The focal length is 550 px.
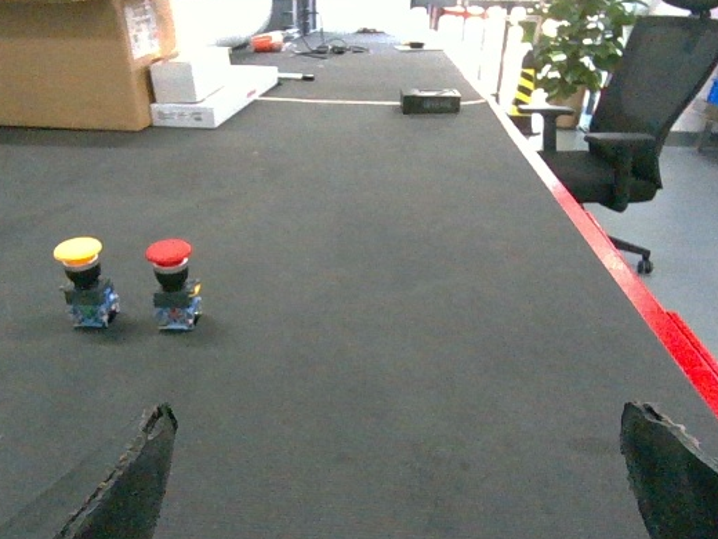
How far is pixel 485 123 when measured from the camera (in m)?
1.245

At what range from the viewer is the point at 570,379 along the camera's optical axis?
1.511ft

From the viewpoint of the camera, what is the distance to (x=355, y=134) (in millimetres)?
1146

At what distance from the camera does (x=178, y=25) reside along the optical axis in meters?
1.293

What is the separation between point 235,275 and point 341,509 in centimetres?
32.9

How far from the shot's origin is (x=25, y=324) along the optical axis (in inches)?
20.06

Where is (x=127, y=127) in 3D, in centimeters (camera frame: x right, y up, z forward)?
(-46.7, 28.5, 112.8)

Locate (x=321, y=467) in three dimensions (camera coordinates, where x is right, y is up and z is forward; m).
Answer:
(-0.025, -0.134, 0.365)

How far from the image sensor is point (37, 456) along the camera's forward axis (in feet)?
1.206

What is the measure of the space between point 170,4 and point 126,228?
741 millimetres

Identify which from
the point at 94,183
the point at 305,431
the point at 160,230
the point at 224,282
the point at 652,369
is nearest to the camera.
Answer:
the point at 305,431

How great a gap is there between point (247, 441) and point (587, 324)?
34.7 centimetres

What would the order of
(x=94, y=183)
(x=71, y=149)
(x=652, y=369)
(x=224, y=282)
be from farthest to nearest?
(x=71, y=149), (x=94, y=183), (x=224, y=282), (x=652, y=369)

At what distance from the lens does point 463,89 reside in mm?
1598

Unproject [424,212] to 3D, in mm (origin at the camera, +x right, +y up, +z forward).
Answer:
(93, 80, 797)

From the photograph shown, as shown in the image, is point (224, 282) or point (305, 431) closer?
point (305, 431)

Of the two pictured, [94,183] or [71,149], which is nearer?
[94,183]

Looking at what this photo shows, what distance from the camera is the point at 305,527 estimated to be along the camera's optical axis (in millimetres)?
324

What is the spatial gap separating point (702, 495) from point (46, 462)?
15.64 inches

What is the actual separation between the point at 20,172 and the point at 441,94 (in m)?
0.882

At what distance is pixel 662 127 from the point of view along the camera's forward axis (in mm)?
2024

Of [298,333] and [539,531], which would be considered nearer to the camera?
[539,531]

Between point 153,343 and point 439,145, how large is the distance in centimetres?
75.2
